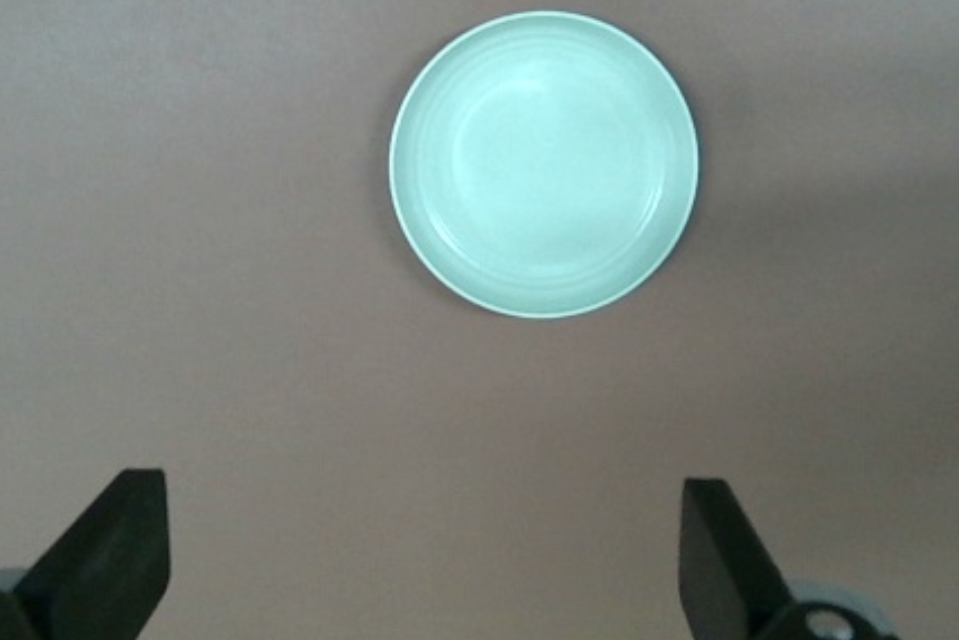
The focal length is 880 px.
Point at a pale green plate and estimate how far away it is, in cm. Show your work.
Position in the image: (545, 140)
Opposite edges: (390, 164), (696, 164)
Size in pixels = 696 - 390 = 306 px
Actual size ~ 18.1 cm
Distance = focal length * actual size / size in pixels = 880 * 18.1 / 306 = 52.1 cm
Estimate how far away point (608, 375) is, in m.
0.556
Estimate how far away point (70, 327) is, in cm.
56.0
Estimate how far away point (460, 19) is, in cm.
52.4
